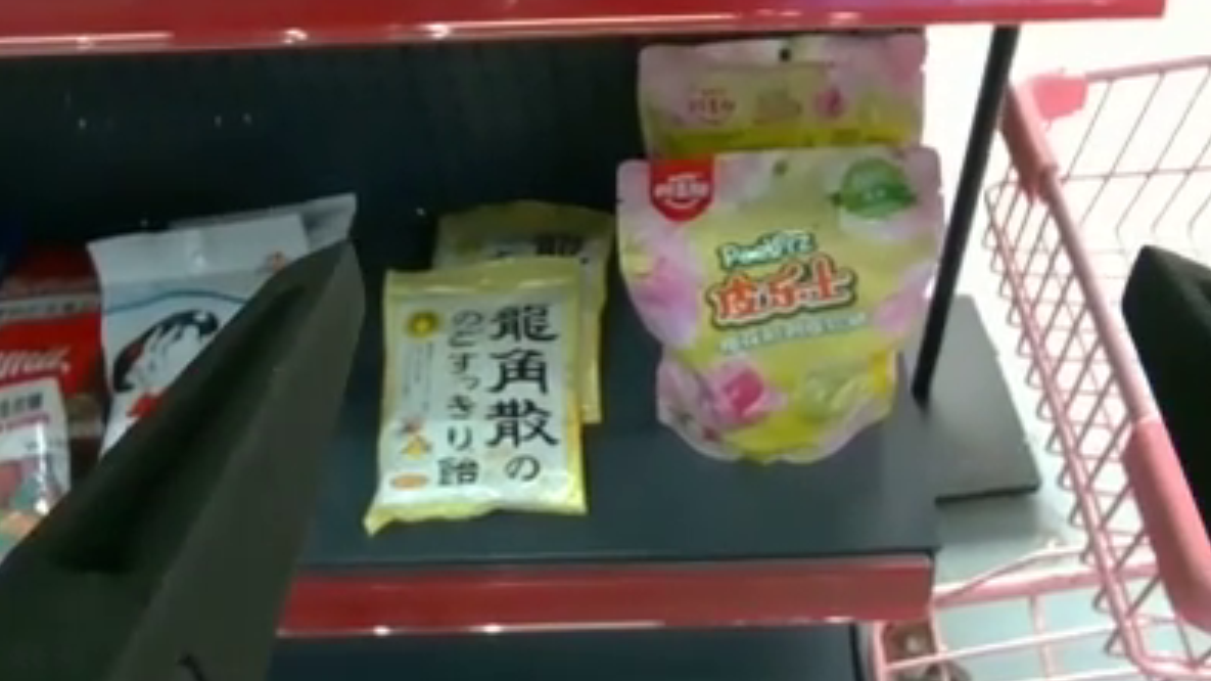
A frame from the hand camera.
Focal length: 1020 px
the yellow bag at pixel (x=479, y=397) width across	4.9 inches
range to the pink-green bag at pixel (x=780, y=292)	21.3 inches
the yellow bag at pixel (x=479, y=397) depth value	24.8 inches
